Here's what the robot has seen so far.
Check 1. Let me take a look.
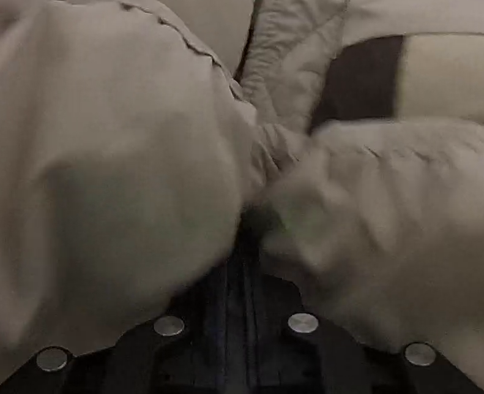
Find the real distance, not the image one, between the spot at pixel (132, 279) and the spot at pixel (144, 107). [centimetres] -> 4.2 cm
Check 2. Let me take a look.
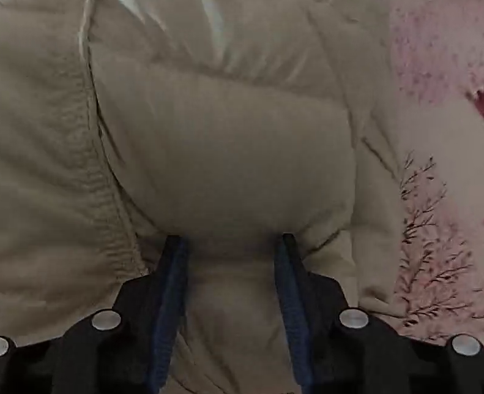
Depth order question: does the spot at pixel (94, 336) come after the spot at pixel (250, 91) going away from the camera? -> No
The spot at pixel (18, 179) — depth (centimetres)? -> 9.4 cm
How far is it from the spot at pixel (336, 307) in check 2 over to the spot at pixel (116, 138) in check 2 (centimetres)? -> 7.2 cm
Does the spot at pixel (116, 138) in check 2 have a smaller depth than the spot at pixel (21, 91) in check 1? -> No
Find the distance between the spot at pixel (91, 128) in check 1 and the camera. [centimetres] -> 8.0 cm
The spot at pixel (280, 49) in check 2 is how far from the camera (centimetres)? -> 10.3 cm
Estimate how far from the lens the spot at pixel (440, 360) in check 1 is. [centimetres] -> 6.3 cm
